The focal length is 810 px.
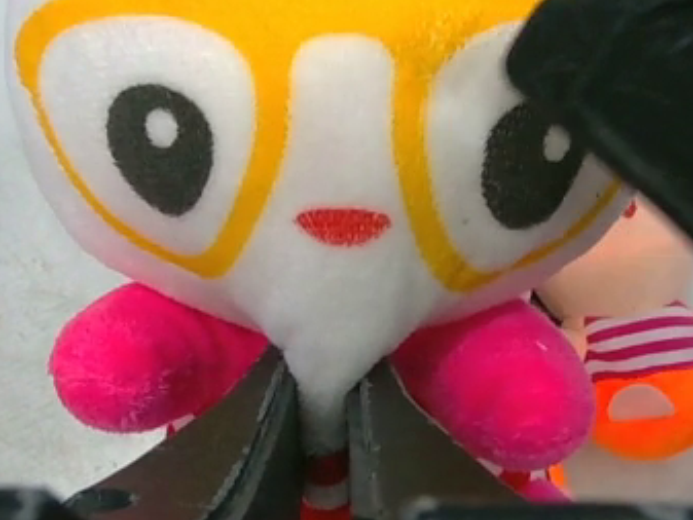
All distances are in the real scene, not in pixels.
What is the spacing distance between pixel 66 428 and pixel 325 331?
355mm

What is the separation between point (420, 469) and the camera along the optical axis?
84 mm

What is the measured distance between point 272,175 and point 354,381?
3.2 cm

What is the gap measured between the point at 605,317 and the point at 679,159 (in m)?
0.327

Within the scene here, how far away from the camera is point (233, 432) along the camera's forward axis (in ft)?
0.314

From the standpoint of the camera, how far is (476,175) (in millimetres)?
111

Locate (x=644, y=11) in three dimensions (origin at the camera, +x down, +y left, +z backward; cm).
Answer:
(-2.9, -3.5, -9.4)

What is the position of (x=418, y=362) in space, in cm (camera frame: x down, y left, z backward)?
(1.6, -1.2, -13.0)

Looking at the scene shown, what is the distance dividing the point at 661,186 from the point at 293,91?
47 millimetres

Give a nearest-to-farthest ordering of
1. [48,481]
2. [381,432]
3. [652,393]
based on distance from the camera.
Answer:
[381,432] → [652,393] → [48,481]

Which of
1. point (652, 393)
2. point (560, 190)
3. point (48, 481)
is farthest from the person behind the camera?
point (48, 481)

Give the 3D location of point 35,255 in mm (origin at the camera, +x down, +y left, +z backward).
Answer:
(-2, 178, -467)

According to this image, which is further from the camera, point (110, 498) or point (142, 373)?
point (142, 373)

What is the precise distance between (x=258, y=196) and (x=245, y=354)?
0.109 ft

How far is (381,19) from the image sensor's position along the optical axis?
100mm

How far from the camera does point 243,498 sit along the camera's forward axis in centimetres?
7.7

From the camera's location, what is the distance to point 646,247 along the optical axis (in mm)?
396

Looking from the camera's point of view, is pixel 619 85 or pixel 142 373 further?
pixel 142 373

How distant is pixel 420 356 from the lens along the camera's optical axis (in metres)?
0.130

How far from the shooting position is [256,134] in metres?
0.106

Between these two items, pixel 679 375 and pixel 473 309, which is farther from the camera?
pixel 679 375

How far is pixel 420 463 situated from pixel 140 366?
0.052m

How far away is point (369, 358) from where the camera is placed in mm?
121
